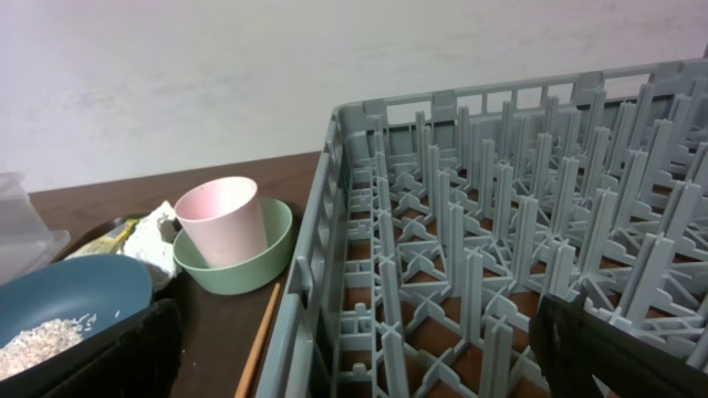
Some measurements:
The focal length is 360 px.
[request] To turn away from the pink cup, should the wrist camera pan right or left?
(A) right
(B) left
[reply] (A)
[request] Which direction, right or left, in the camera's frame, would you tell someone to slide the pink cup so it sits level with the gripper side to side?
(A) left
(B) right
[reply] (B)
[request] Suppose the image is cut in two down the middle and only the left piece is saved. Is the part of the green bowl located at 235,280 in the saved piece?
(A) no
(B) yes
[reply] (B)
